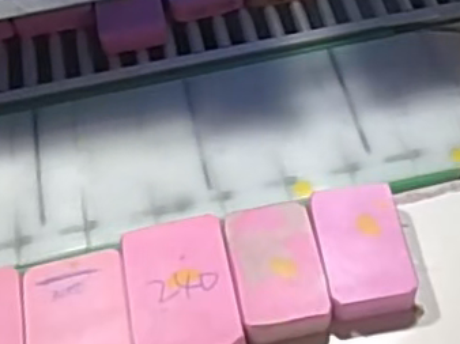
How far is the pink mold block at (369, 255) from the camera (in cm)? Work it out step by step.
Edge pixels: (349, 186), (380, 318)
Actual size ≈ 7.3 cm
Size in the image = √((380 - 349)² + (318 - 186)²) = 136 px
Focal length ≈ 800 px
Depth = focal length × actual size / size in the image = 800 × 7.3 / 136 = 42.9 cm
